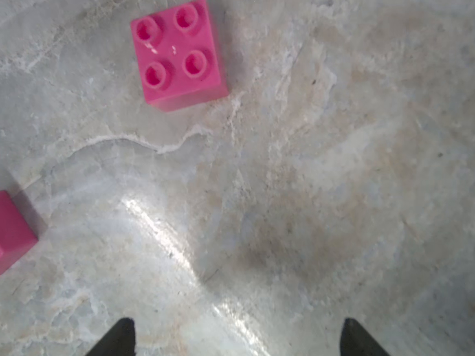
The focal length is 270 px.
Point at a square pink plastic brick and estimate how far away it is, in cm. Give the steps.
Position in the image: (176, 38)
Edges: (138, 64), (217, 48)
Span in pixels = sqrt((217 - 138)^2 + (64 - 48)^2) = 81 px
True span: about 3.2 cm
Distance = focal length * true span / span in pixels = 270 * 3.2 / 81 = 10.7 cm
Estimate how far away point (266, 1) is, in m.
0.119
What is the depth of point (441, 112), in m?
0.112
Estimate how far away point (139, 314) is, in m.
0.136
